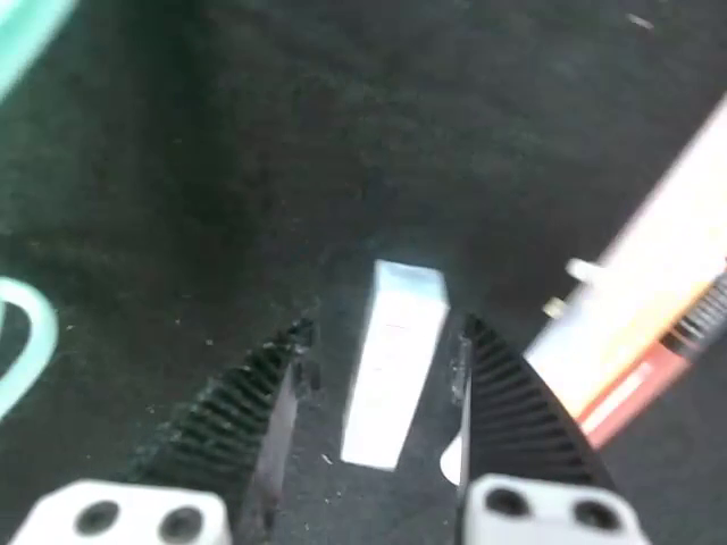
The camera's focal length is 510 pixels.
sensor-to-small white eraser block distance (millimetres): 136
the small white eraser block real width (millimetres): 19
